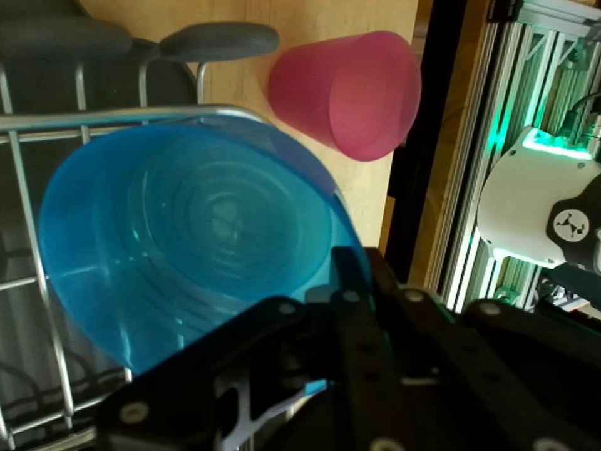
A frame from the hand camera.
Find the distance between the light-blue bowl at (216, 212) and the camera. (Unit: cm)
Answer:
19.3
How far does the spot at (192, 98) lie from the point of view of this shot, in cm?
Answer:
29.1
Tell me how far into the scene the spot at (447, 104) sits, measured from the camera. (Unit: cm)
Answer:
61.3
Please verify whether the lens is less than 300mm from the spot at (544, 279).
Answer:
no
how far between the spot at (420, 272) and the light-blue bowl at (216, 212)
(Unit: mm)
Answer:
530
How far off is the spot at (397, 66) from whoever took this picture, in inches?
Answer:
11.4
